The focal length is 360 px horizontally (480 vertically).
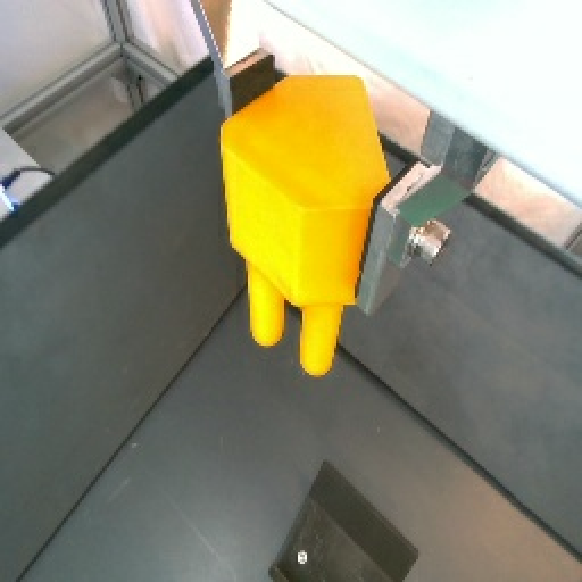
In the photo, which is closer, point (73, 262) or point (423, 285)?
point (73, 262)

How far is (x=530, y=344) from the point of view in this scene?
402mm

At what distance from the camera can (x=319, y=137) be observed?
14.0cm

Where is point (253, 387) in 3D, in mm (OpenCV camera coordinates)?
(-41, 95, 479)

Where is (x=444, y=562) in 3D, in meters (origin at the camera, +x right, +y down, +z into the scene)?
(0.181, 0.229, 0.399)

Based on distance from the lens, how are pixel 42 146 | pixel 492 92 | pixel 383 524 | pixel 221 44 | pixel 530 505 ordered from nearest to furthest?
pixel 492 92
pixel 221 44
pixel 383 524
pixel 530 505
pixel 42 146

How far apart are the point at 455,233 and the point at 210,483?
14.70 inches

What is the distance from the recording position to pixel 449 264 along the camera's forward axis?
0.435m

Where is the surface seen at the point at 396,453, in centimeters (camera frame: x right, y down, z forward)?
(14.2, 15.2, 44.8)

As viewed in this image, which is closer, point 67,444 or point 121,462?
point 67,444

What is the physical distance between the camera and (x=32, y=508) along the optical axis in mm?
380

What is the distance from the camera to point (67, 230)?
0.390 m

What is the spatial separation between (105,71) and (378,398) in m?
0.822

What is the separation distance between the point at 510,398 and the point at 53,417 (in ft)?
1.711

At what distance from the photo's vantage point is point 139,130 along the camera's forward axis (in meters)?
0.437

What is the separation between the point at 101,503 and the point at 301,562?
0.237 metres

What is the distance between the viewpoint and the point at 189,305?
483mm

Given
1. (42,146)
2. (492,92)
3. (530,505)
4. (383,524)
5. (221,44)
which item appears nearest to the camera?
(492,92)

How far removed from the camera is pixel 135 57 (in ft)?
2.738

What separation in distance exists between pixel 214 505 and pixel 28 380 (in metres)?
0.227

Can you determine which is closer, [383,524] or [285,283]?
[285,283]

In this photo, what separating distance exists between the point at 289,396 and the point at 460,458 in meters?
0.223

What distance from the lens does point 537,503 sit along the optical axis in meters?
0.412
